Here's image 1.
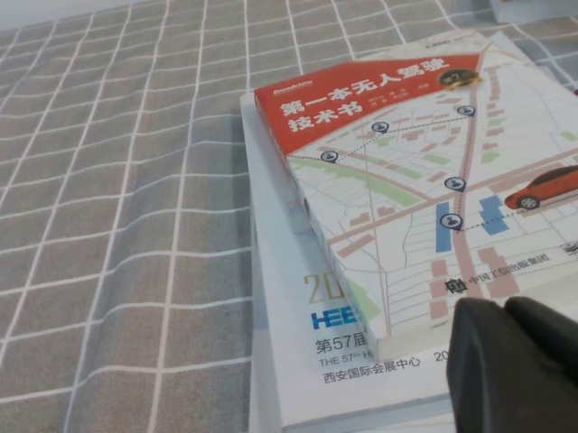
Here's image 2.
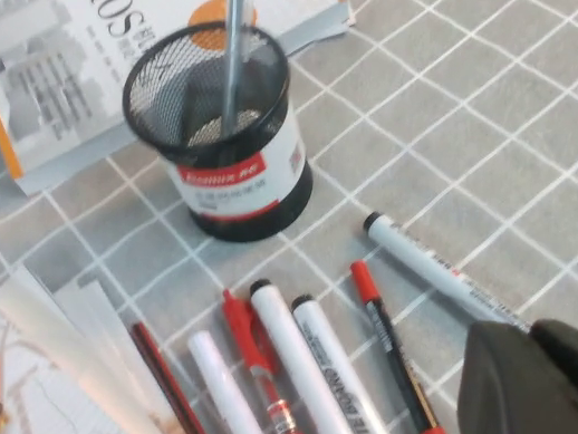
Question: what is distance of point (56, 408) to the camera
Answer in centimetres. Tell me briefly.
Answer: Looks like 33.8 cm.

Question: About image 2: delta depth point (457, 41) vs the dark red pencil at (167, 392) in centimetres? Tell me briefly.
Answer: 9.5 cm.

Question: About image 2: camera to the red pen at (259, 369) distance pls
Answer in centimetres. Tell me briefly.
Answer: Maybe 36.0 cm.

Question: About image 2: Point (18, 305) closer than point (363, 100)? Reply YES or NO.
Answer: YES.

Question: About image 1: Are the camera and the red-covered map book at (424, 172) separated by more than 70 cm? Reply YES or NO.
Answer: NO.

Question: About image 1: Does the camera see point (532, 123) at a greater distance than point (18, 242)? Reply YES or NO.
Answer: NO.

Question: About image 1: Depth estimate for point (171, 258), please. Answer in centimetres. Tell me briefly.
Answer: It's roughly 33.1 cm from the lens.

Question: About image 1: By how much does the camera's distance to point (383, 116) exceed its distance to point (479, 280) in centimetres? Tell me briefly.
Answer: Point (383, 116) is farther by 10.9 cm.

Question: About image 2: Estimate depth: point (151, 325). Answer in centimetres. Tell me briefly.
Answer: The camera is 39.4 cm from point (151, 325).

